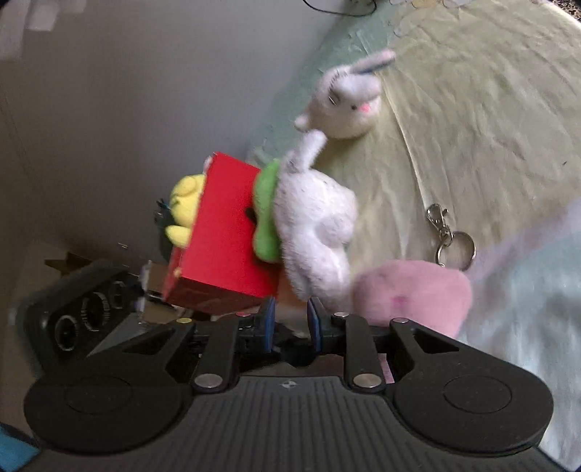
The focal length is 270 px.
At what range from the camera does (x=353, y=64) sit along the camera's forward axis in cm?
20.8

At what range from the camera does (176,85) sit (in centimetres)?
64.0

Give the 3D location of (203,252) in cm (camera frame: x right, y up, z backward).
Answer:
(-10.4, -1.8, -31.1)

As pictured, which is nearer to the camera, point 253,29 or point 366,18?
point 366,18

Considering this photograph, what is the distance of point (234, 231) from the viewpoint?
1.126 ft

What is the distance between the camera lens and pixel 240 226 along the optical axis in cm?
35.0

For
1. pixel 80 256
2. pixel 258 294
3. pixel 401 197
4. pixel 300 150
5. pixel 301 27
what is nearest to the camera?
pixel 401 197

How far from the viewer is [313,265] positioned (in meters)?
0.212

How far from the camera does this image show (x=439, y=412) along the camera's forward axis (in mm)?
42

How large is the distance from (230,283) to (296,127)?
0.644ft

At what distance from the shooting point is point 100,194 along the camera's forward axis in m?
1.148

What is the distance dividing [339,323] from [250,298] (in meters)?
0.255

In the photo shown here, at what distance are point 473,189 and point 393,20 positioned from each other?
1.019 feet

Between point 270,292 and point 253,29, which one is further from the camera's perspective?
point 253,29

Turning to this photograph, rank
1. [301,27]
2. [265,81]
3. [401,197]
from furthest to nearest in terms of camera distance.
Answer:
[265,81], [301,27], [401,197]

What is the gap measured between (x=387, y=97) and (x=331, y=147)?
0.103m

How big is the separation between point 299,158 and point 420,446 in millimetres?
227

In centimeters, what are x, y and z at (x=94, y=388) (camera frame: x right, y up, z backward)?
(-4.5, -3.4, -4.3)

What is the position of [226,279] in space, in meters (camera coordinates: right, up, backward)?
(-0.077, -0.049, -0.318)

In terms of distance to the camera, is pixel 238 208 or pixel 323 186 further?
pixel 238 208

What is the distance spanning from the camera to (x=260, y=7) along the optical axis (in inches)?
17.41

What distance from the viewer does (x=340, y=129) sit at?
0.252m

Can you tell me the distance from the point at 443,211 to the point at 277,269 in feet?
0.786
